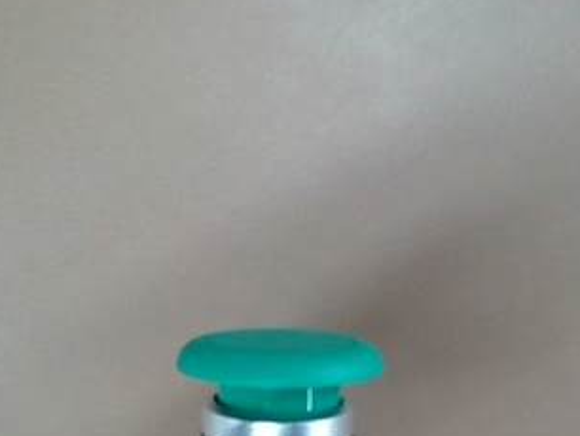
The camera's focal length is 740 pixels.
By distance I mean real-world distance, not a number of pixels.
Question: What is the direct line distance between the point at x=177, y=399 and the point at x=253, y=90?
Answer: 18.3 centimetres

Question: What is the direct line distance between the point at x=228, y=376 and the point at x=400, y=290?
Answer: 27.4 centimetres

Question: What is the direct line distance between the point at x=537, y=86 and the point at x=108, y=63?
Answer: 22.5 centimetres

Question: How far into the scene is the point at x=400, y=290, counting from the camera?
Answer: 40.5 centimetres

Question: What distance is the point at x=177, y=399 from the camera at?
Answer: 43.1 centimetres

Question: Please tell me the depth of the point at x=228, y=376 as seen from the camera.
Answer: 14.1 centimetres

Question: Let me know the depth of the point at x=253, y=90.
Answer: 40.0 centimetres

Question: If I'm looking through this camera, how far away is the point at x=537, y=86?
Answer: 38.1 centimetres

